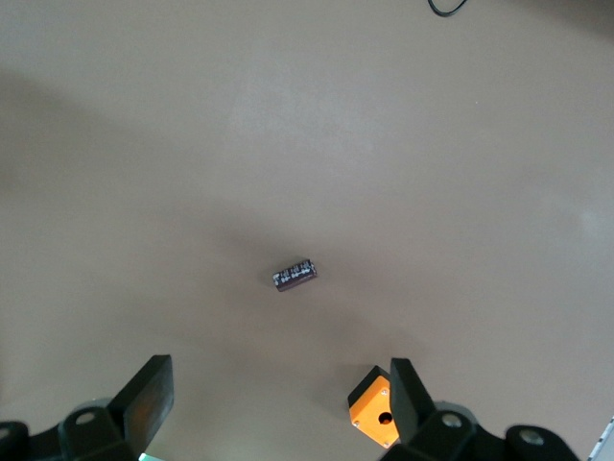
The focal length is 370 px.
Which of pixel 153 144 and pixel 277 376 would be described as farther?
pixel 277 376

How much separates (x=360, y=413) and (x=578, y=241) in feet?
1.412

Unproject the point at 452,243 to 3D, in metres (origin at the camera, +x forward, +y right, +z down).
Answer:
(0.571, 0.220, 0.018)

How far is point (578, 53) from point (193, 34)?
0.550 meters

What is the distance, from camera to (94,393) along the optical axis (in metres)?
0.608

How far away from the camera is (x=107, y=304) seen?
22.95 inches

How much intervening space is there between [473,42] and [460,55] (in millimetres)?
25

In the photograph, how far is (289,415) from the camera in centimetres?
61.7

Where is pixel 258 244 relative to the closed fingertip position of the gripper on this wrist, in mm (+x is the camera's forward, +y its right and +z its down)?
(405, -67, -41)

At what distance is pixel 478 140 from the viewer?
0.546 m

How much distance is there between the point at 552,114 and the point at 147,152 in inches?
23.55

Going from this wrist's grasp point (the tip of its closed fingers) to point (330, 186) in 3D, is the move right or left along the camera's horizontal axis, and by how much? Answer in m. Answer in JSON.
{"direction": "right", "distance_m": 0.042}

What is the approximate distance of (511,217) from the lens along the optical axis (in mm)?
565

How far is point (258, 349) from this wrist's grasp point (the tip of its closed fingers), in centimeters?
45.8

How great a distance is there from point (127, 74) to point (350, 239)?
403 millimetres

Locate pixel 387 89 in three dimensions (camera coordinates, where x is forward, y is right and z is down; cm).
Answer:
(53.3, 11.2, -20.5)

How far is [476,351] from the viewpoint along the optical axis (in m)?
0.601

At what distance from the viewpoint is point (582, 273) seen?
1.907ft

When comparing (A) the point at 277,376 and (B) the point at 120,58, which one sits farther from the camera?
(A) the point at 277,376

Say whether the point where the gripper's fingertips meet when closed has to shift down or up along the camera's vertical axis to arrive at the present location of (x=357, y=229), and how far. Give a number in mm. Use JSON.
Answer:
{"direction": "up", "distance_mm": 64}

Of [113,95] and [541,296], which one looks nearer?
[113,95]

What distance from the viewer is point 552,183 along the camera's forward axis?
0.557m

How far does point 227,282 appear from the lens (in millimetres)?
578

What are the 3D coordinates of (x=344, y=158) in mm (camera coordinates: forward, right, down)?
(548, 52, -108)
